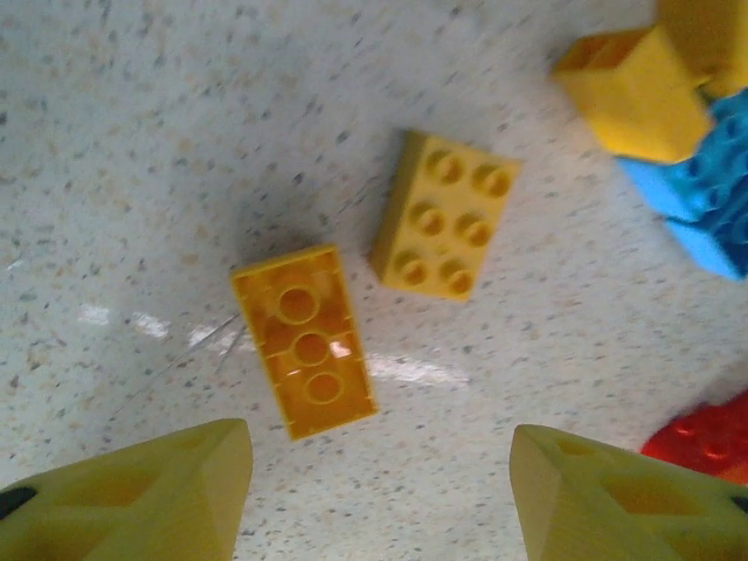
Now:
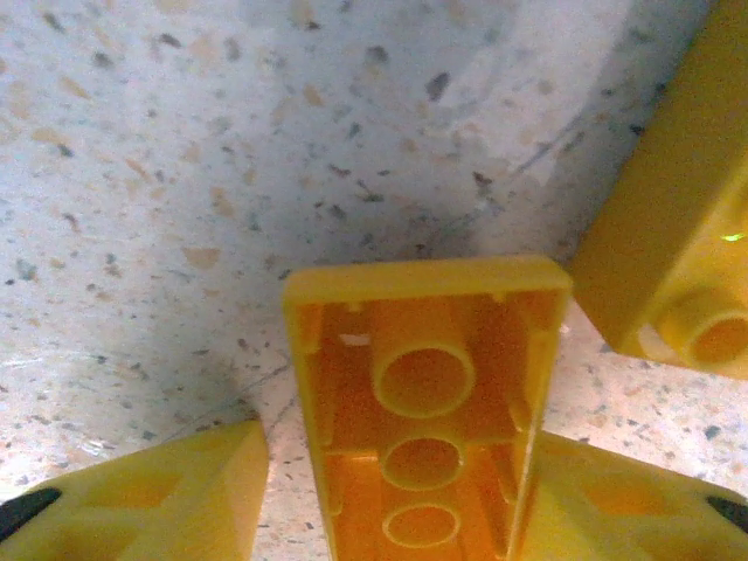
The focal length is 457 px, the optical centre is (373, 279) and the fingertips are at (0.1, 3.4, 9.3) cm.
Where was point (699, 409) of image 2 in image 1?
[456, 335]
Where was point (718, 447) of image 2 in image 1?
[472, 358]
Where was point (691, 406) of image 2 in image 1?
[451, 333]
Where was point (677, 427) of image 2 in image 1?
[448, 348]
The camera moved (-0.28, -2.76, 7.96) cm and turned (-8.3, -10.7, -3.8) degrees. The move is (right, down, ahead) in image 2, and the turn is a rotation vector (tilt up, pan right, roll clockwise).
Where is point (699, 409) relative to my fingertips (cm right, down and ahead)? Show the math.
Match in image 1: (456, 335)
Lens distortion: small
With the camera's turn undone = (456, 335) rotated by (8.3, 10.7, 3.8) degrees = (545, 278)
Disparity in x = 545 - 699 = -154 px
Pixels from centre = 545 - 373 = 172 px
Depth = (focal length * move right - pixels from centre * move ahead) / disparity = (457 * (-0.28) - 172 * 7.96) / (-154) = (-127.96 - 1369.12) / (-154) = -1497.08 / (-154) = 9.7 cm
Right of the camera = (x - centre x) * depth / focal length = (699 - 373) * 9.7 / 457 = 6.9 cm
Down from the camera = (y - centre y) * depth / focal length = (409 - 279) * 9.7 / 457 = 2.8 cm
From the fingertips = (right, down, depth) - fingertips = (6.9, 2.8, 9.7) - (0.1, 3.4, 9.3) = (6.8, -0.6, 0.4) cm
If I closed now, would that point be between the fingertips? no
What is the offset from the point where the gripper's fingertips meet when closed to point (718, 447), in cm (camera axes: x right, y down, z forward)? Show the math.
Match in image 1: (472, 358)
Lens distortion: small
With the camera's turn undone = (472, 358) rotated by (8.3, 10.7, 3.8) degrees = (560, 303)
Disparity in x = 560 - 718 = -158 px
Pixels from centre = 560 - 373 = 187 px
Depth = (focal length * move right - pixels from centre * move ahead) / disparity = (457 * (-0.28) - 187 * 7.96) / (-158) = (-127.96 - 1488.52) / (-158) = -1616.48 / (-158) = 10.2 cm
Right of the camera = (x - centre x) * depth / focal length = (718 - 373) * 10.2 / 457 = 7.7 cm
Down from the camera = (y - centre y) * depth / focal length = (447 - 279) * 10.2 / 457 = 3.7 cm
From the fingertips = (right, down, depth) - fingertips = (7.7, 3.7, 10.2) - (0.1, 3.4, 9.3) = (7.6, 0.3, 0.9) cm
If I closed now, would that point be between the fingertips? no
